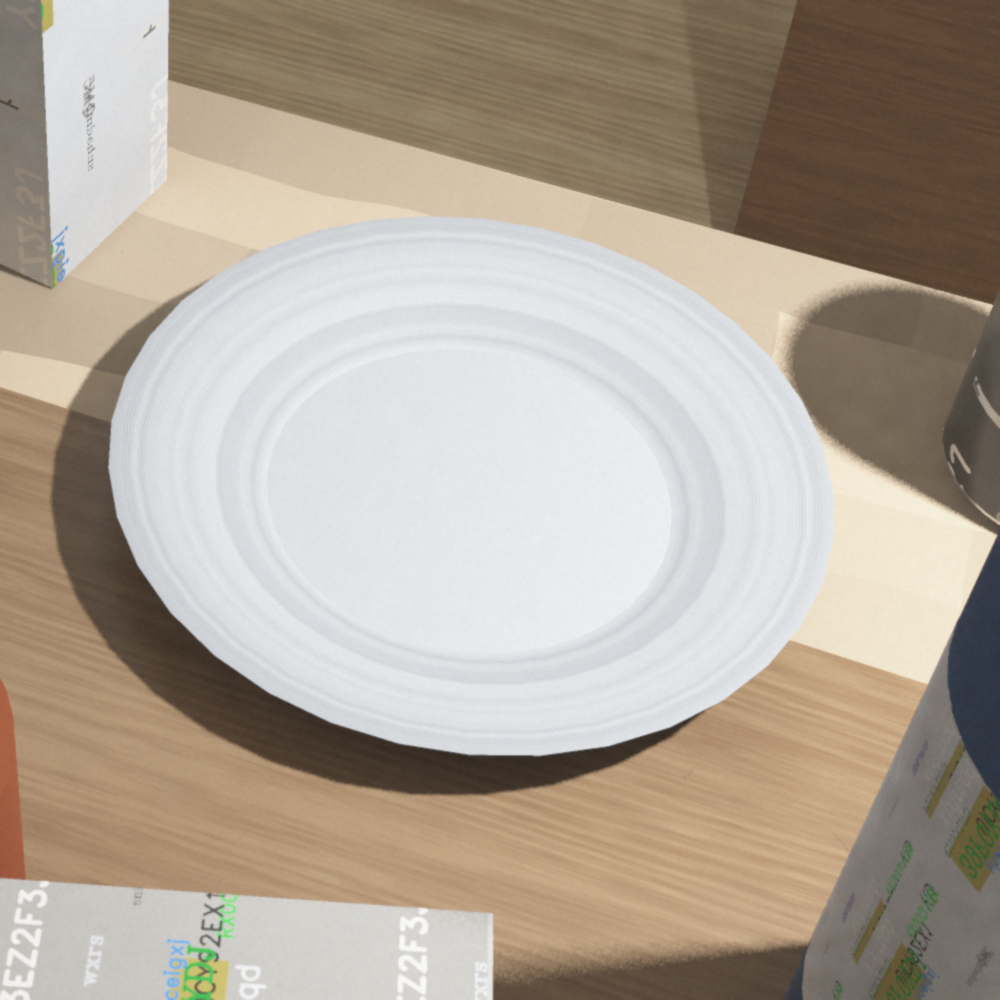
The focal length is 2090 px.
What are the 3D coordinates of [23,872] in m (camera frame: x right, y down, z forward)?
(-0.103, 0.081, 0.453)

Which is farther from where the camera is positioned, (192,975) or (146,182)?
(146,182)

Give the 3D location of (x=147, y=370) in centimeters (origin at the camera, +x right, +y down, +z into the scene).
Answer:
(-10.2, -3.7, 60.3)

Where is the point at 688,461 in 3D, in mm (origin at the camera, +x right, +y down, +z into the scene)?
(56, -11, 623)

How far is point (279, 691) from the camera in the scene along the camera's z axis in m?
0.532

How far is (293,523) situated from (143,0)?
166 mm

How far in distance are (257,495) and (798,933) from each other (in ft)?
0.636

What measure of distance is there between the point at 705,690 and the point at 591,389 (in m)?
0.127

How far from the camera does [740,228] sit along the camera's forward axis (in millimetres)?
1849

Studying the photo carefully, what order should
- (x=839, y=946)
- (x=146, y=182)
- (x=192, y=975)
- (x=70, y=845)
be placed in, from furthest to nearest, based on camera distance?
(x=146, y=182) → (x=70, y=845) → (x=839, y=946) → (x=192, y=975)

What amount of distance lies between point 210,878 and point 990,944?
207 mm

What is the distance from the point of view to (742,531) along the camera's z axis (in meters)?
0.601

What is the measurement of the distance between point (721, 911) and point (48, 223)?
286 millimetres

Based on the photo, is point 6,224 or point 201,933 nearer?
point 201,933

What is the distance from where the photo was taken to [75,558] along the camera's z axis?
0.578m

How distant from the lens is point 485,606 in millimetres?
580

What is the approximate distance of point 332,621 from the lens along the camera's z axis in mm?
566

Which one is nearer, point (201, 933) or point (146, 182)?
point (201, 933)

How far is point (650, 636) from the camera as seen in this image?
1.882 ft

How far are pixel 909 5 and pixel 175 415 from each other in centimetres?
119.0

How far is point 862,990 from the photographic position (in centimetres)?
43.3

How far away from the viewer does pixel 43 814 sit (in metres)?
0.522

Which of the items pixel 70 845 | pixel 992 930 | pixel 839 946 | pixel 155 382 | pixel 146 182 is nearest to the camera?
pixel 992 930
